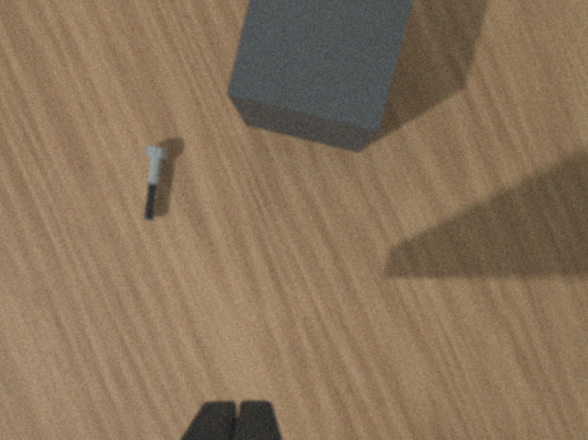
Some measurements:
The sideways and vertical offset from the gripper's axis to the bolt is 0.032 metres left and 0.040 metres up.
The side offset from the fingertips to the block works out to 0.019 metres right.
The left/right gap between the gripper fingers and the surface at 362,284 measures 0.037 metres right.
Of the surface at 169,287 and the surface at 488,50, the one with less distance to the fingertips is the surface at 169,287.
The remaining forward travel before the fingers are even with the bolt is 0.064 metres.
As shown by the wrist cam, the gripper reaches the block in aim by moving up.
In the gripper frame, the surface at 362,284's up/down displacement from the approach line is 0.005 metres up.
Along the camera's viewing axis, the block is 0.107 metres out.
